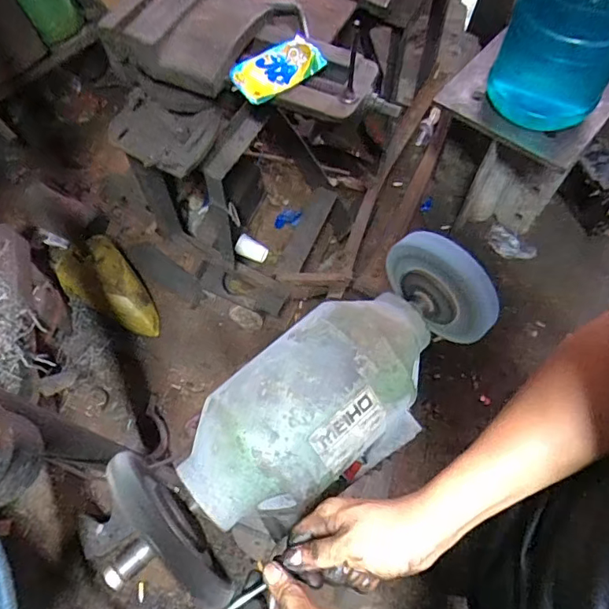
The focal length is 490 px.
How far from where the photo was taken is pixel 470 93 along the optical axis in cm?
131.6

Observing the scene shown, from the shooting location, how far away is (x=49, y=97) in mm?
2221

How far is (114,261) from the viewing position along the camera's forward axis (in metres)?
1.62

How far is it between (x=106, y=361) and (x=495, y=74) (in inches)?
53.75

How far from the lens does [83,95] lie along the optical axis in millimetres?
2261

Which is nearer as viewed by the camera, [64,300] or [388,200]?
[64,300]

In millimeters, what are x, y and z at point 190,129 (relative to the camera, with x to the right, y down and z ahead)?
(-244, -373, 1035)

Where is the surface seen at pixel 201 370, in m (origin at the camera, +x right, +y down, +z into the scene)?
(-0.321, 0.207, 1.527)

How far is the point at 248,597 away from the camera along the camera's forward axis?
40.7 centimetres

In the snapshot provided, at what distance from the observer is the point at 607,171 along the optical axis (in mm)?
1442

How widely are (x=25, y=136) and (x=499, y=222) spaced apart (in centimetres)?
183.1

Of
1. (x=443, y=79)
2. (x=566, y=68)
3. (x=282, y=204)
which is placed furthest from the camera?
(x=443, y=79)

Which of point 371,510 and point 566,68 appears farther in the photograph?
point 566,68

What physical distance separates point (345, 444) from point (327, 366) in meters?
0.07

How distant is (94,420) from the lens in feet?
4.76

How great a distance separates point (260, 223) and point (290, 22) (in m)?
0.74

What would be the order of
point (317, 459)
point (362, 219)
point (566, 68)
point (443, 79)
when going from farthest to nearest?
point (443, 79), point (362, 219), point (566, 68), point (317, 459)

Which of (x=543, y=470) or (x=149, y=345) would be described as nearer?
(x=543, y=470)

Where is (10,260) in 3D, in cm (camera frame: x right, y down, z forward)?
(-86.4, -13.0, 142.1)

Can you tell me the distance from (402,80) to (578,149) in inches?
45.61

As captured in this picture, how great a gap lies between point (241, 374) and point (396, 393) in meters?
0.14

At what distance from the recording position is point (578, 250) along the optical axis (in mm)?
1703

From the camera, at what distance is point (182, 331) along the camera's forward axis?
5.324 feet
